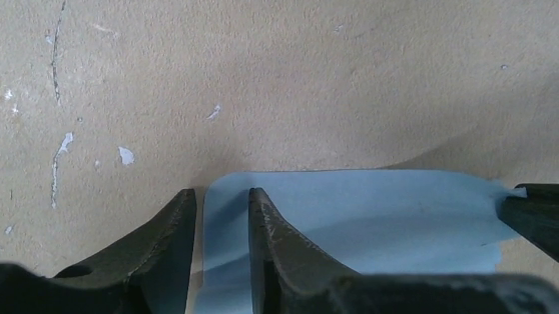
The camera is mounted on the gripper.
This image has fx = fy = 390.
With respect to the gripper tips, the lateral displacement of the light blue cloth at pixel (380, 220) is 2.6 inches to the right.
